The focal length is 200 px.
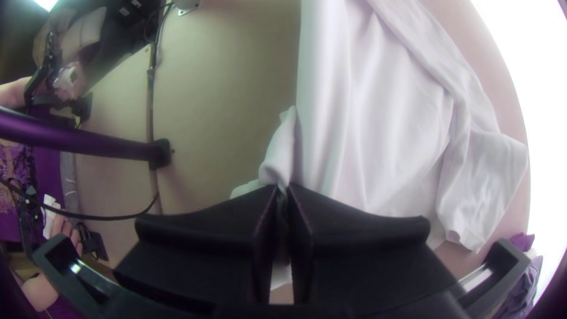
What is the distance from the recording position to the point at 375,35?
0.749 feet

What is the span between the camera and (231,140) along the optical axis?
27.7cm

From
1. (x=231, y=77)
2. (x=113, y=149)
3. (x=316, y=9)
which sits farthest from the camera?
(x=231, y=77)

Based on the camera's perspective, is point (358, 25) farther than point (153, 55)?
No

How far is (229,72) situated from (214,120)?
0.08 meters

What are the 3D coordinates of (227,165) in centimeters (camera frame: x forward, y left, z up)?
(27.3, 7.9, -4.2)

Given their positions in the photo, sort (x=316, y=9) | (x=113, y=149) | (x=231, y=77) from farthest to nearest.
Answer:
(x=231, y=77)
(x=113, y=149)
(x=316, y=9)

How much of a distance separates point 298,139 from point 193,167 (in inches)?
8.63

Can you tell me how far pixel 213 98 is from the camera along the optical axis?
0.29m

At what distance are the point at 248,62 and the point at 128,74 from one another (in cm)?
30.3

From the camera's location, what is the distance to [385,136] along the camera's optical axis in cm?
21.3

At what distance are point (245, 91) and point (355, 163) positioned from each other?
0.590ft

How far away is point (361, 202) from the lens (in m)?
0.20

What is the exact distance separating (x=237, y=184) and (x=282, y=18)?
0.27 metres

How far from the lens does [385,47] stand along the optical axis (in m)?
0.23

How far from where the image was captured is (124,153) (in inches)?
8.29

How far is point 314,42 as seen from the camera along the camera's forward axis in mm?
137

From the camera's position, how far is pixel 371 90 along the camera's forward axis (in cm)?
22.6

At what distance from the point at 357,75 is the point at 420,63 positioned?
0.10 metres

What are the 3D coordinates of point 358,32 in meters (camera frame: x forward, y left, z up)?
(0.236, -0.100, 0.140)

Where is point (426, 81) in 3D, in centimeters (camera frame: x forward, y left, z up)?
(21.8, -19.2, 7.2)

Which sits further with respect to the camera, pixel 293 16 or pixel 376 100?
pixel 293 16

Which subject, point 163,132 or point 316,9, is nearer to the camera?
point 316,9
